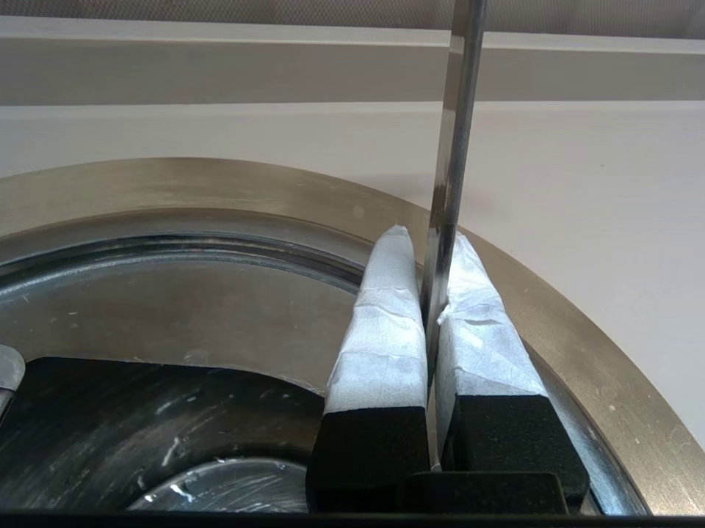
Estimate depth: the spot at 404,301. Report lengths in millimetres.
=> 102 mm
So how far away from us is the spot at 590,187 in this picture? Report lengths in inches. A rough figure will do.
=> 8 in
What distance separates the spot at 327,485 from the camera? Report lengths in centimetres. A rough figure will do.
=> 7 cm
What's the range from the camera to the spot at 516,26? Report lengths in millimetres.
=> 249 mm
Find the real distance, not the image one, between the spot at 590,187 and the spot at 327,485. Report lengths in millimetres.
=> 197 mm
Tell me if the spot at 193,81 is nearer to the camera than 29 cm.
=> yes
